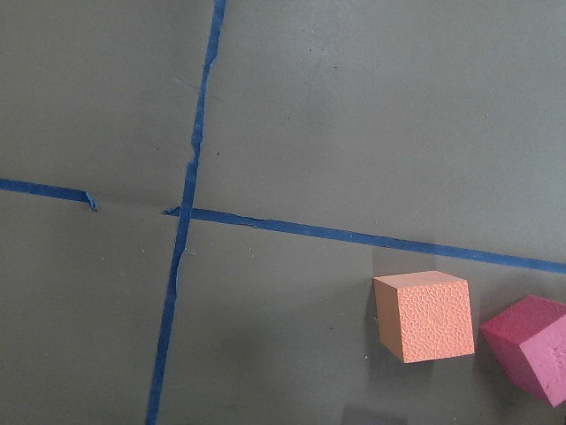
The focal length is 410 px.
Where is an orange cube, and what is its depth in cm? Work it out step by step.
Location: (423, 307)
Opposite edges: (377, 321), (470, 311)
Apparent size = √((470 − 377)² + (321 − 311)²) = 94 px
Actual size ≈ 8.0 cm
Distance = focal length × actual size / apparent size = 410 × 8.0 / 94 = 34.9 cm
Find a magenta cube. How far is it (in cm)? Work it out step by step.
Location: (525, 336)
Opposite edges: (523, 298), (523, 389)
Apparent size = 389 − 298 = 91 px
Actual size ≈ 8.1 cm
Distance = focal length × actual size / apparent size = 410 × 8.1 / 91 = 36.5 cm
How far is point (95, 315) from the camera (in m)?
0.364
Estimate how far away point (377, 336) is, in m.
0.384
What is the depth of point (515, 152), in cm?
39.7
